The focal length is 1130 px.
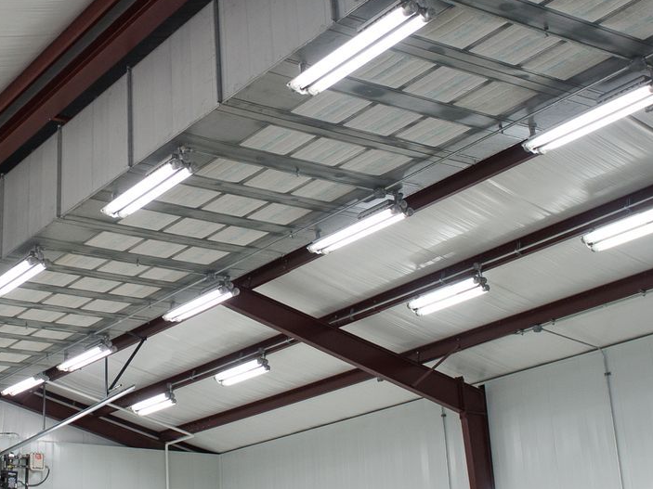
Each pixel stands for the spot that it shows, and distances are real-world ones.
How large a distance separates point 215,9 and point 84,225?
162 inches

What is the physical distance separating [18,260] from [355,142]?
563 cm

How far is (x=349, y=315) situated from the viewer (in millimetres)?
22563

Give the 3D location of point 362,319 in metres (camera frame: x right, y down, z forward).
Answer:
(0.66, 1.47, 22.77)

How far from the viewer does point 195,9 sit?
13.3 m

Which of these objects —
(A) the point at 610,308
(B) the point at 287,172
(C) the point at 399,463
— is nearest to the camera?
(B) the point at 287,172

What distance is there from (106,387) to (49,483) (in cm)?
404

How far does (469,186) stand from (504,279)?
382cm

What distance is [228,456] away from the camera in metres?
32.4

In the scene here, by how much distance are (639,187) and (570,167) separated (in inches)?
52.0

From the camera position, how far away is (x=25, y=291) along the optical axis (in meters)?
17.3

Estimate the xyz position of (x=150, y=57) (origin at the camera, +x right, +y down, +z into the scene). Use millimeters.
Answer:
(-2058, -2195, 12947)

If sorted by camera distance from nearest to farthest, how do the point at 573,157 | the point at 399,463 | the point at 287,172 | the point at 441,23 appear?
the point at 441,23, the point at 287,172, the point at 573,157, the point at 399,463

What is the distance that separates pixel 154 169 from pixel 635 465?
12.6 metres

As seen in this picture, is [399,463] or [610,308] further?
[399,463]

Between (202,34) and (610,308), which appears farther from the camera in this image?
(610,308)

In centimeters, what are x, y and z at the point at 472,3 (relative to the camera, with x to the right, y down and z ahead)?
(126, -214, 1022)

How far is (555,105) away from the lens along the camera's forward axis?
39.8 ft

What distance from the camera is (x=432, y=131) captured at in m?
12.8

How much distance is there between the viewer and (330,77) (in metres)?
10.8

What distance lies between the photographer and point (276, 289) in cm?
2223

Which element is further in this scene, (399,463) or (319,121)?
(399,463)

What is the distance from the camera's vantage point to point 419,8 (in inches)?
392
